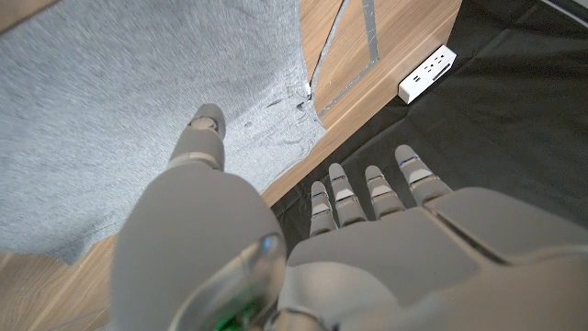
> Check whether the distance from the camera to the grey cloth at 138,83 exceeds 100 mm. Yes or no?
yes
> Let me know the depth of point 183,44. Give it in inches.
8.1 in
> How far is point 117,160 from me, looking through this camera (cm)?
26.8 cm
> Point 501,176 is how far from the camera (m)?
0.508 m
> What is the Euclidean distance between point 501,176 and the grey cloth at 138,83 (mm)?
745 mm
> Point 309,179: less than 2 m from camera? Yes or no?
yes
